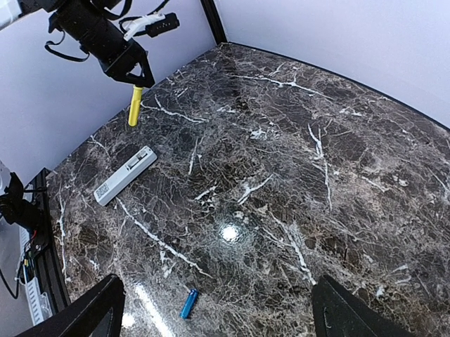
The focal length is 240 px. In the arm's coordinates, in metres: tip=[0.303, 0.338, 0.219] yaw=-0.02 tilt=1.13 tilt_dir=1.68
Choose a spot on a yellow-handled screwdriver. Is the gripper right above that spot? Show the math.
Yellow-handled screwdriver: at (135, 108)
Going straight down, the gripper lands at: (267, 314)
Offset right in the picture: about -0.187 m
Offset up in the picture: about 0.327 m
Picture right, in the arm's axes = (cos(yaw), sin(yaw)) = (cos(-0.02), sin(-0.02)) = (1.000, -0.020)
Picture up, in the arm's axes = (-sin(yaw), cos(yaw)) = (0.020, 1.000)
Move = offset right * picture right + offset up * picture up = -0.187 * (1.000, -0.020) + 0.327 * (0.020, 1.000) = (-0.180, 0.331) m
New position = tip + move = (0.303, 0.338) + (-0.180, 0.331) = (0.123, 0.669) m
Length of the move = sqrt((-0.180)^2 + 0.331^2) = 0.377 m
Lined up (within 0.02 m)? 0.377 >= 0.02, so no
